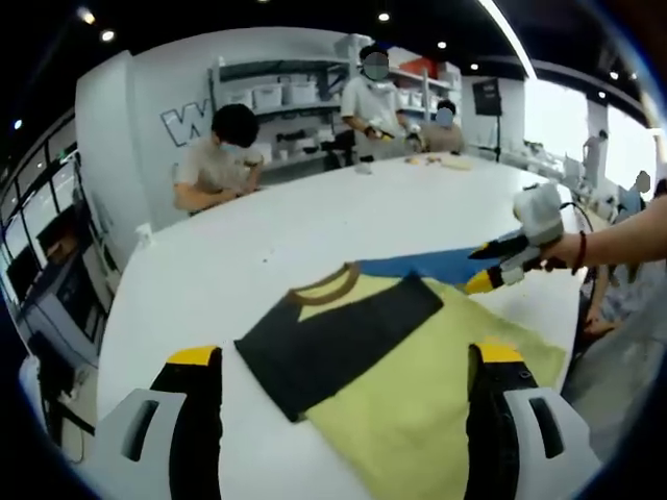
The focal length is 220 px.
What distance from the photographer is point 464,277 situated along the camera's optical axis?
1.229 ft

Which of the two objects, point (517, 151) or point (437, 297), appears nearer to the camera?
point (437, 297)

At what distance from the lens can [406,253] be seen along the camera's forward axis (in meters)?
0.461

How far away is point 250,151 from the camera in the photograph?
43.18 inches

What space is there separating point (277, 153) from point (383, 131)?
124.9cm

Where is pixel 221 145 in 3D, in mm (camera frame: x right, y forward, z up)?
(-580, 897, 527)

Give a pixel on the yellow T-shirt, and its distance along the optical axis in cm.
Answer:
(417, 365), 24.7 cm

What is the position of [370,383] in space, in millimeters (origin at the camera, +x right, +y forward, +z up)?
(38, 233, -160)

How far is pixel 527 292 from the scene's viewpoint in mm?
310

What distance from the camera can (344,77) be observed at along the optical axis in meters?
2.378

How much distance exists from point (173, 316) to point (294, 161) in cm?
202.1

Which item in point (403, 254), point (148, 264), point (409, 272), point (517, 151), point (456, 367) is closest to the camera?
point (456, 367)

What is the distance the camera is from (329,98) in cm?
257.1

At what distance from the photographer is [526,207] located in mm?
211

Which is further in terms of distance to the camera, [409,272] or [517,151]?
[517,151]

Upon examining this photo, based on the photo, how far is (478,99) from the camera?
4.756 feet

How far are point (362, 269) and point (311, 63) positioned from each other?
8.273 feet

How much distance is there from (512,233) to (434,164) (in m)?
1.127
